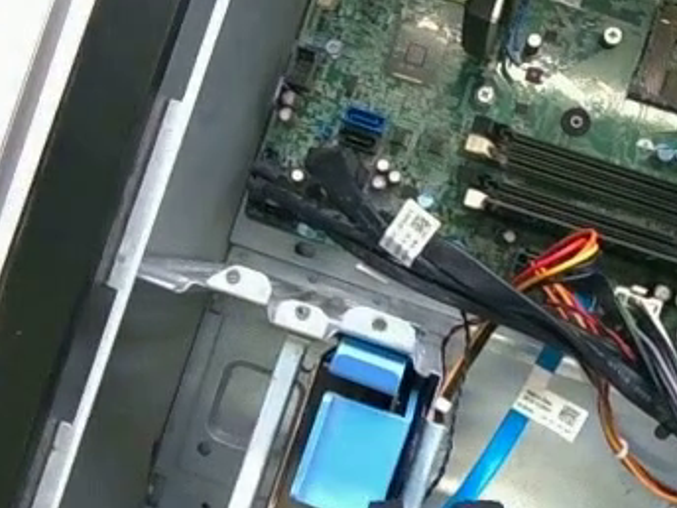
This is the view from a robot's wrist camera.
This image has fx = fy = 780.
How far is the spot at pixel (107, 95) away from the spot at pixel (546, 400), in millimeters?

176 millimeters

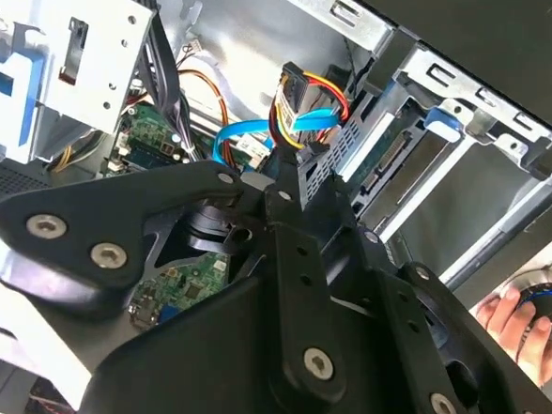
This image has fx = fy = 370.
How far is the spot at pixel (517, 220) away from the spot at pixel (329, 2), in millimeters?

142 millimeters

